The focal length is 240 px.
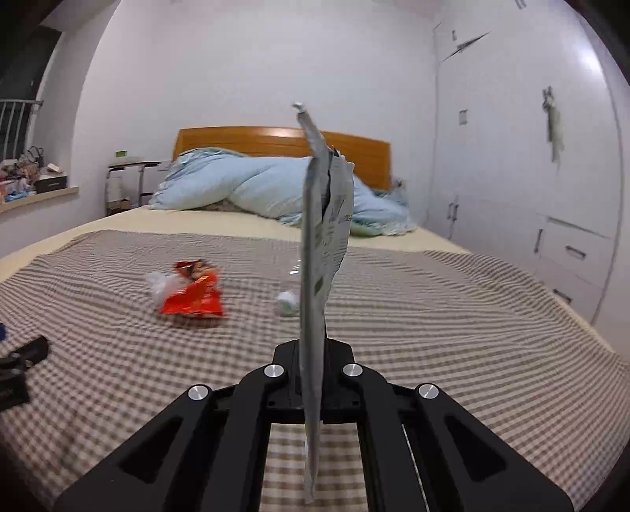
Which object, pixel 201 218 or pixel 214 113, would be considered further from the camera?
pixel 214 113

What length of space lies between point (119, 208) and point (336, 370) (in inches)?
78.00

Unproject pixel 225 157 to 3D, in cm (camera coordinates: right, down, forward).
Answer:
(-53.5, -64.3, 134.4)

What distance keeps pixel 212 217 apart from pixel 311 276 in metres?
1.047

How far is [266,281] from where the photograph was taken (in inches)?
16.46

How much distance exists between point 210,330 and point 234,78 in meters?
2.030

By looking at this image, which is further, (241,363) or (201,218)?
(201,218)

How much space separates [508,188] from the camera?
956 mm

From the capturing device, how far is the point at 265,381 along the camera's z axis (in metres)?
0.074

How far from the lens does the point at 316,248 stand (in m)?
0.062

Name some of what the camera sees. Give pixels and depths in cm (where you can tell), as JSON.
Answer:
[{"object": "flat snack pouch", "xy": [319, 252]}, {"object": "checked bedspread", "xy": [433, 315], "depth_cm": 34.9}]

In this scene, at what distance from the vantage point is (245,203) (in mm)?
1142

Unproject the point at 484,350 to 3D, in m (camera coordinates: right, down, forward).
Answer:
(0.237, 0.123, 0.254)

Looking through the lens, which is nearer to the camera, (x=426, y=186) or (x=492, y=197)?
(x=492, y=197)

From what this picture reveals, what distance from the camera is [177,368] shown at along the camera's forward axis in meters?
0.194

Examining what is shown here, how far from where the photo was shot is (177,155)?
1549 mm

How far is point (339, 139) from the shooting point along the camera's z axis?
5.394 feet

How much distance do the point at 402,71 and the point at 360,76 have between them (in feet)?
1.358
